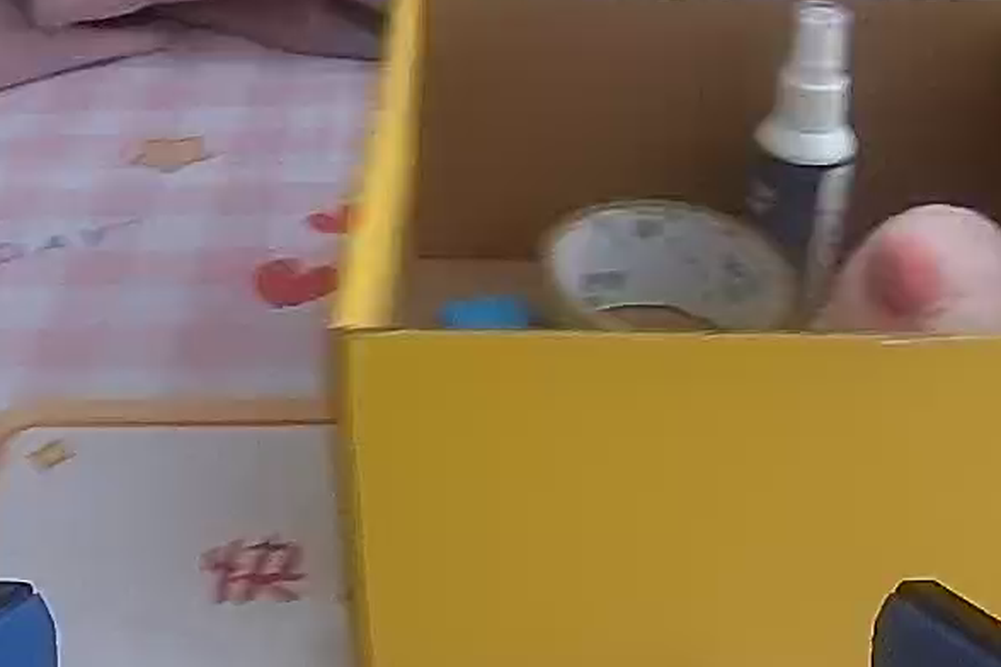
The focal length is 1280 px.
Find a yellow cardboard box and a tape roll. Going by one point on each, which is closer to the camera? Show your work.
Yellow cardboard box: at (809, 487), depth: about 27.3 cm
Tape roll: at (673, 274), depth: about 45.1 cm
Depths: 27.3 < 45.1
Closer to the camera: yellow cardboard box
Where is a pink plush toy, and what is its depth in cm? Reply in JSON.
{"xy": [945, 274], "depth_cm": 35.0}
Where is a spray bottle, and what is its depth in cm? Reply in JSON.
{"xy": [804, 147], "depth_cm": 41.2}
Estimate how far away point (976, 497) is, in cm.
27.5
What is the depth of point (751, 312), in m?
0.432
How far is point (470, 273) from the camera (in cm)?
48.6
